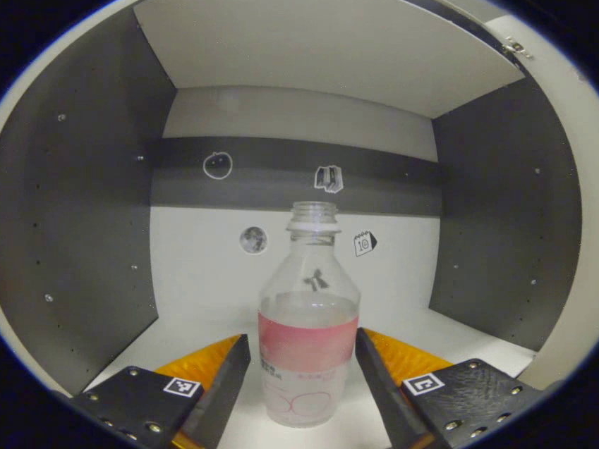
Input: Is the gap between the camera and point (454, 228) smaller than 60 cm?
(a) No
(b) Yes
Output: (b) Yes
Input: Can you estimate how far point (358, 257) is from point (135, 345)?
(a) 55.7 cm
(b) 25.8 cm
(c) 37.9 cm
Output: (c) 37.9 cm
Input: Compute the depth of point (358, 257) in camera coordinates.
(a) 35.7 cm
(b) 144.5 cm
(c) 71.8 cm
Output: (a) 35.7 cm
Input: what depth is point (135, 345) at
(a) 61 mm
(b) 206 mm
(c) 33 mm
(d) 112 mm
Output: (b) 206 mm
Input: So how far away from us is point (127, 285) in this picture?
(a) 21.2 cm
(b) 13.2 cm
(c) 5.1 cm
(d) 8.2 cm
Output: (a) 21.2 cm
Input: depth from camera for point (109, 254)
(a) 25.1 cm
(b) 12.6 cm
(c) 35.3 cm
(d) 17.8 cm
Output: (d) 17.8 cm
